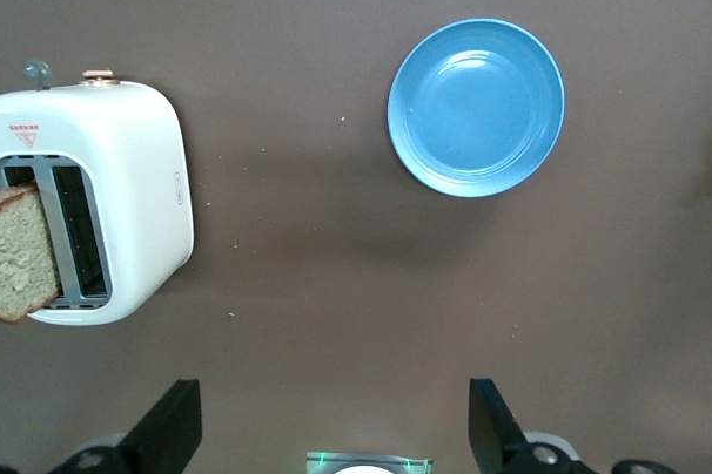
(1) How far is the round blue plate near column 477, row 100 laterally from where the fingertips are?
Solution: right by 0.138 m
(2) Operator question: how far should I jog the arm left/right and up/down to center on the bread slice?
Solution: left by 0.288 m; up by 0.000 m
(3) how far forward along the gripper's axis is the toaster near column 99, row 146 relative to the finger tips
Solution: 0.232 m
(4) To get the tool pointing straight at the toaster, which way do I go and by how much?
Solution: left by 0.218 m; up by 0.103 m
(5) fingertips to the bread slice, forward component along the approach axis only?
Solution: 0.227 m
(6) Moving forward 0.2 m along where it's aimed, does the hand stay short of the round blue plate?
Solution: yes
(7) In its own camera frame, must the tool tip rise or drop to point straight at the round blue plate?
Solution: up
